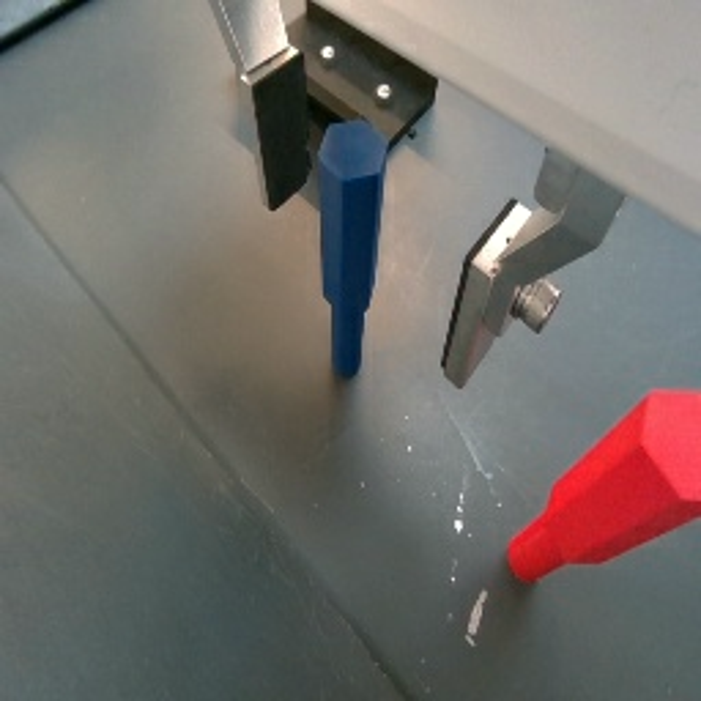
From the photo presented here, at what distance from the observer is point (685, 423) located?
0.323 ft

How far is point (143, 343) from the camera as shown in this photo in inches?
8.76

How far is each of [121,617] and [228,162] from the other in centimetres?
21.3

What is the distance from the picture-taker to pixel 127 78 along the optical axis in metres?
0.309

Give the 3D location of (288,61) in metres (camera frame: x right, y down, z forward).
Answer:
(-0.018, -0.073, 0.142)

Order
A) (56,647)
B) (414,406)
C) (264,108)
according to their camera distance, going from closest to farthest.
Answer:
(56,647) → (264,108) → (414,406)

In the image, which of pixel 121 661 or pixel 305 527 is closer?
pixel 121 661

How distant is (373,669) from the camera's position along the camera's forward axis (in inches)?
6.16

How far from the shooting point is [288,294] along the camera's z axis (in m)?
0.235

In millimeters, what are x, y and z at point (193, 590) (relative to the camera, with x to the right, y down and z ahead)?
(-50, 60, 141)

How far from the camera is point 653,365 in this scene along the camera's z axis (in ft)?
0.719

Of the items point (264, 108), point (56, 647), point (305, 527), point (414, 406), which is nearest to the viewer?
point (56, 647)

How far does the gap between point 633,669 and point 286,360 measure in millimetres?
178

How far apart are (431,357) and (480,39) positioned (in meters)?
0.156

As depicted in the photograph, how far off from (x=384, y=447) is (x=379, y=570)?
0.137ft

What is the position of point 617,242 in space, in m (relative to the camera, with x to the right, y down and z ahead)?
(0.163, -0.048, 0.252)

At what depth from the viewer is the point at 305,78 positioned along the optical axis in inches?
5.89

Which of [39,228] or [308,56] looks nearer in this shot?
[39,228]

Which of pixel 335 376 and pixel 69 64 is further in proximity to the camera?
pixel 69 64

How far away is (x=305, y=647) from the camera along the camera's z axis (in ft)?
0.486

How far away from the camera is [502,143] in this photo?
0.934ft

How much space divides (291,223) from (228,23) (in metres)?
0.127

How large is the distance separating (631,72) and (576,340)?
0.189m
